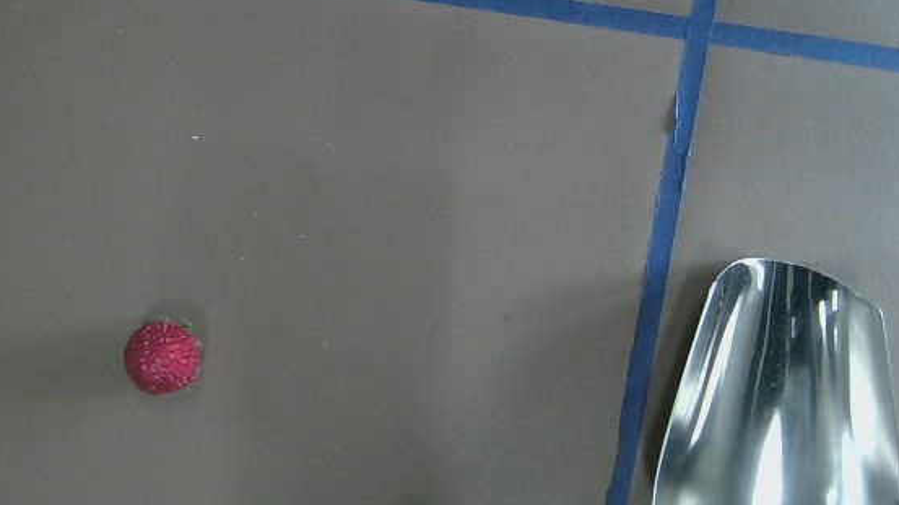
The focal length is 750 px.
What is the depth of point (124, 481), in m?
0.346
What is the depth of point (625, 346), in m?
0.332
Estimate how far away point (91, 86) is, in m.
0.343
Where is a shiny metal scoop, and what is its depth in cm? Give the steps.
Position in the image: (781, 444)
Endpoints: (667, 427), (896, 427)
Span in pixels = 896 − 667 = 229 px
Real span ≈ 9.5 cm
Depth = focal length × real span ÷ span in pixels = 750 × 9.5 ÷ 229 = 31.1 cm
